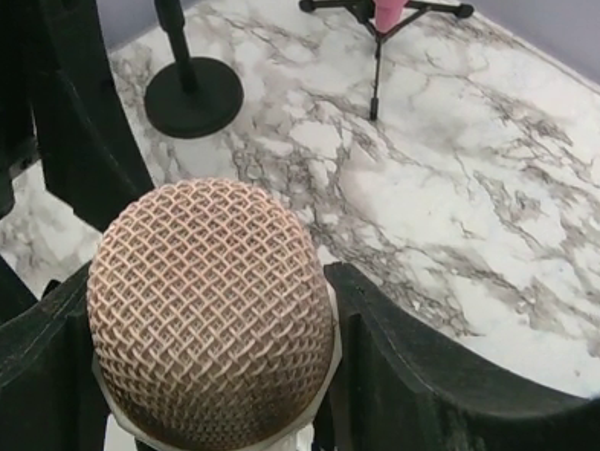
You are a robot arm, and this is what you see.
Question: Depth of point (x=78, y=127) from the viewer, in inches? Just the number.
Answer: 7.1

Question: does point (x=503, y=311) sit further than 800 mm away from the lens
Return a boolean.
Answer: False

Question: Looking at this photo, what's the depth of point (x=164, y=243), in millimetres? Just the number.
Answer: 104

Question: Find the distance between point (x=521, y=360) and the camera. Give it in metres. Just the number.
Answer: 0.496

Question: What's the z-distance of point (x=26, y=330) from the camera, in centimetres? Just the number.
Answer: 9.5

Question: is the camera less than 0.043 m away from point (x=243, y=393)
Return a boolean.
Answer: False

